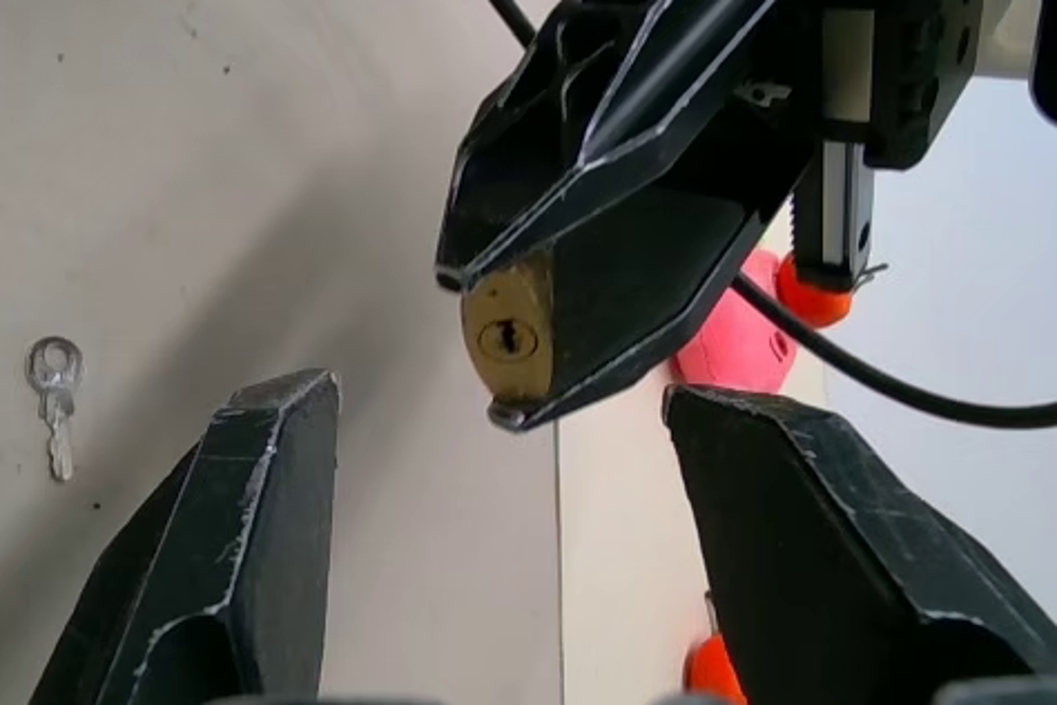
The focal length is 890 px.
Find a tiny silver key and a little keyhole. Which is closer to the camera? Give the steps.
Tiny silver key: pixel (56, 402), depth ≈ 14.8 cm
Little keyhole: pixel (509, 340), depth ≈ 10.9 cm
Comparison: 10.9 < 14.8
Closer: little keyhole
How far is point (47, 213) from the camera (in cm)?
15.5
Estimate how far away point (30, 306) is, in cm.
14.8
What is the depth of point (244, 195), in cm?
20.5
